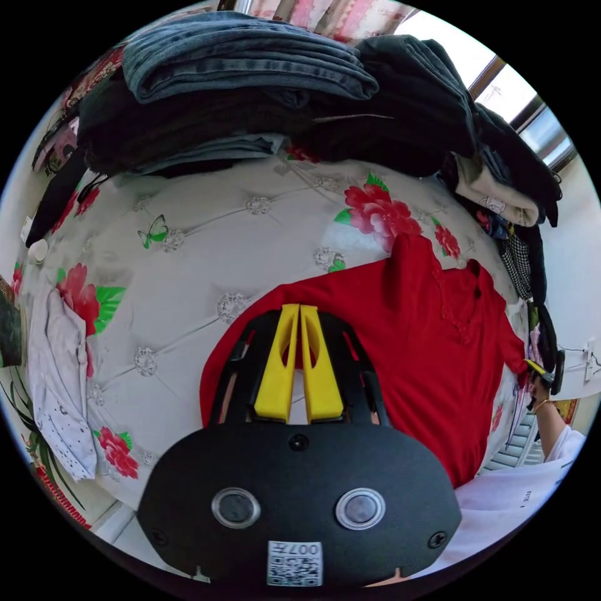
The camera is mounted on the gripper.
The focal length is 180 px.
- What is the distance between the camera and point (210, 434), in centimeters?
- 4.5 cm.
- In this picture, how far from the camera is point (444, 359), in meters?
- 0.218 m.
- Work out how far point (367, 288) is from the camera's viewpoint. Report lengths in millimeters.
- 227 mm.
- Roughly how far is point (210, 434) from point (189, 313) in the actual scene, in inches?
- 6.6 in.
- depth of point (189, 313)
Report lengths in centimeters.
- 17.7 cm.
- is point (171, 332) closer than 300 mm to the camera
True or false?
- True.
